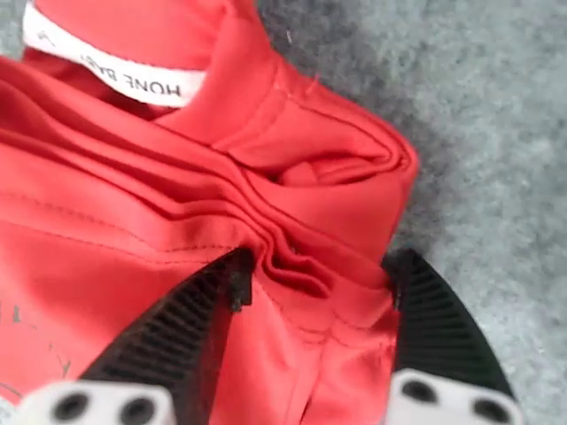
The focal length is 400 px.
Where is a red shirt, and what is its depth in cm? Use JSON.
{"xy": [160, 204], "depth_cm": 12.1}
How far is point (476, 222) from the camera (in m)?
0.108
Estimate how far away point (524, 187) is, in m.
0.101
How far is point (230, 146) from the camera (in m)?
0.110
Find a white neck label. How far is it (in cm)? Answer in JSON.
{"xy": [111, 62], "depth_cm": 9.7}
